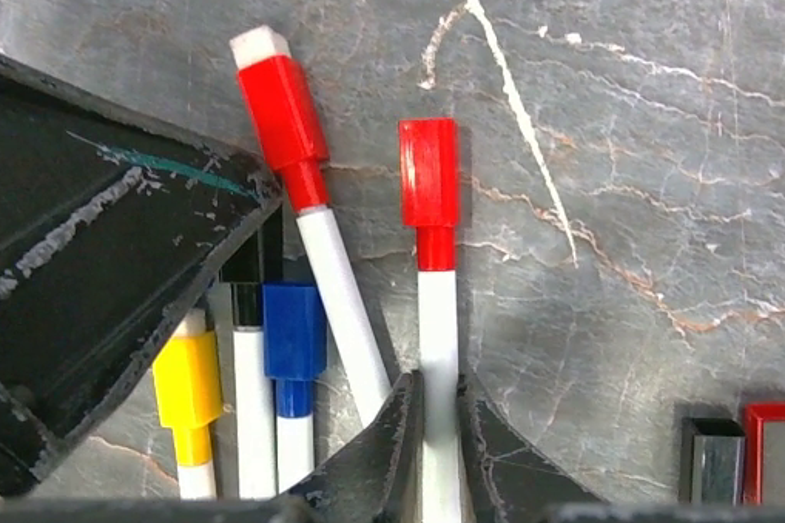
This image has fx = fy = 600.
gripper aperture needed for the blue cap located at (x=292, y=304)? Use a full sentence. The blue cap located at (x=292, y=304) has a width of 0.015 metres.
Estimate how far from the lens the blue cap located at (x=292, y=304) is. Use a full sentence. Seen from the camera, the blue cap located at (x=292, y=304) lies at a depth of 0.145 metres.
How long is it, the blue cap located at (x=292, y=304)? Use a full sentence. Along its longest axis, the blue cap located at (x=292, y=304) measures 0.034 metres.
